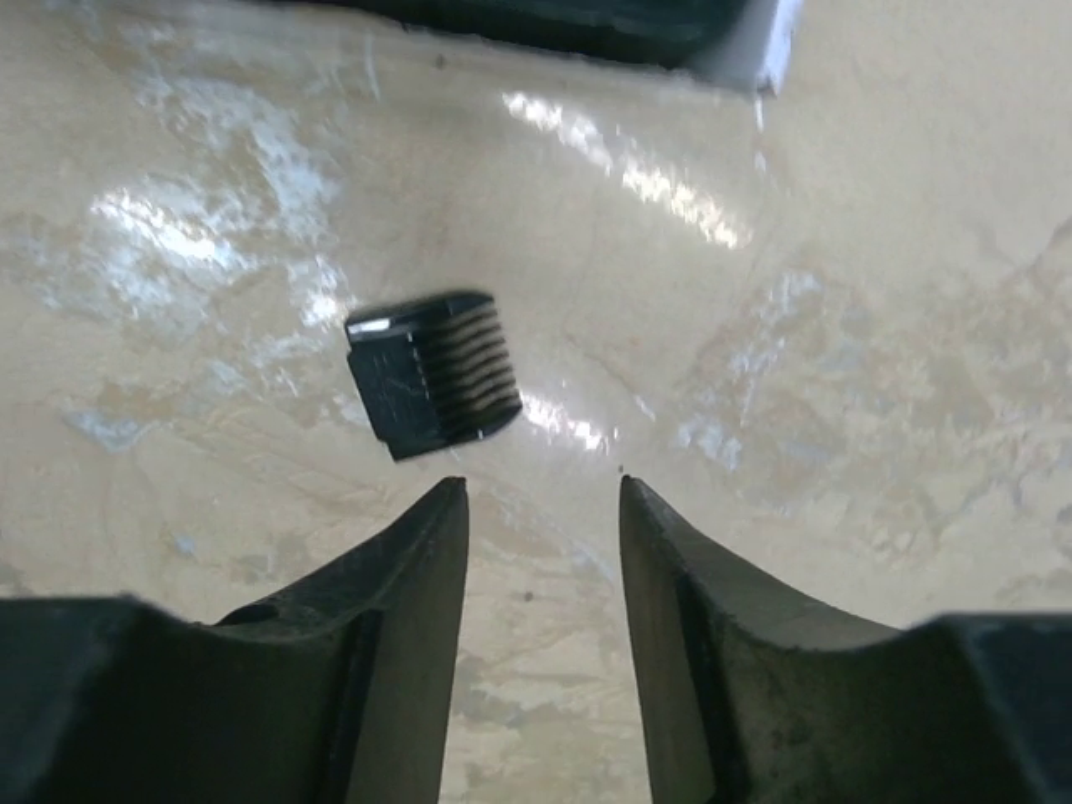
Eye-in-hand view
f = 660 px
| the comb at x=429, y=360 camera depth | 20.4 centimetres. |
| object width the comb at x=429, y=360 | 4.8 centimetres. |
